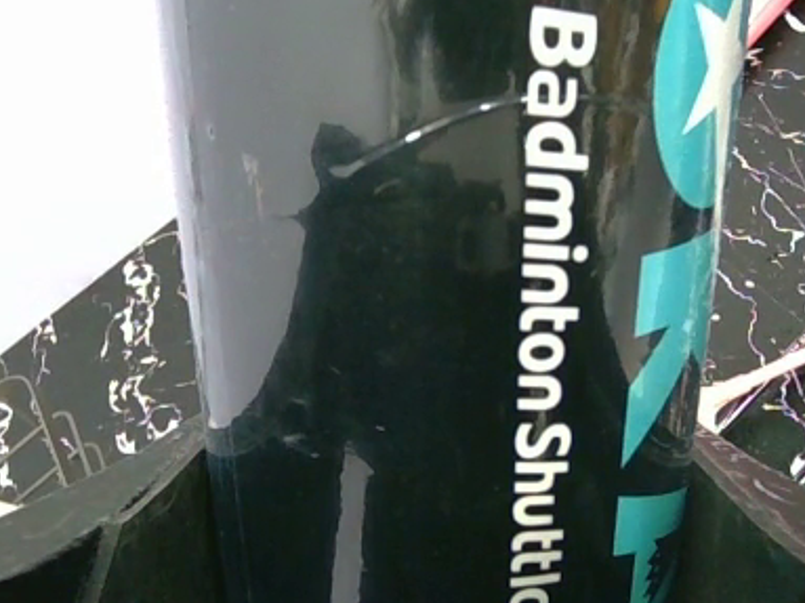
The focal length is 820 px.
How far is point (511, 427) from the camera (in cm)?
8.2
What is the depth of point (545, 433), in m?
0.08
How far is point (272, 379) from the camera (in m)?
0.09
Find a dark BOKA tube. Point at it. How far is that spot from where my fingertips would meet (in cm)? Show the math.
Where the fingertips would meet: pixel (446, 416), depth ~ 14.9 cm
Dark BOKA tube: pixel (457, 13), depth ~ 6.7 cm
Forward = object depth - fingertip depth = 6.7 - 14.9 = -8.2 cm
Right of the fingertips ~ 0.2 cm
Down from the fingertips ~ -4.4 cm
Straight-line distance = sqrt(forward**2 + right**2 + down**2) = sqrt((-8.2)**2 + 0.2**2 + (-4.4)**2) = 9.3 cm
